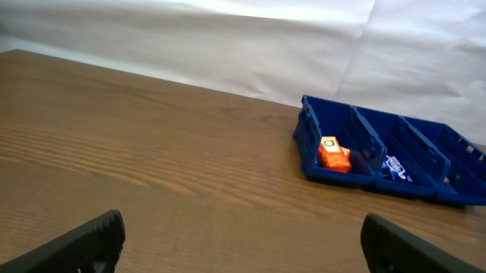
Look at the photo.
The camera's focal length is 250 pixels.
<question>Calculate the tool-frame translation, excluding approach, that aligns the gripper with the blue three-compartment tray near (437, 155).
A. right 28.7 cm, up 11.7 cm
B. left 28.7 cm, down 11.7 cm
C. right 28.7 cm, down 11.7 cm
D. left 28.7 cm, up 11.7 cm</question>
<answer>C</answer>
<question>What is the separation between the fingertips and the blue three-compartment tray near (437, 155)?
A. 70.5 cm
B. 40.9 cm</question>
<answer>B</answer>
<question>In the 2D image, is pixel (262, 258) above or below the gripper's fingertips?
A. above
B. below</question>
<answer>B</answer>
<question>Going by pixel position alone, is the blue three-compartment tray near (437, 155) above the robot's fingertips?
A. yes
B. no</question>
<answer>A</answer>
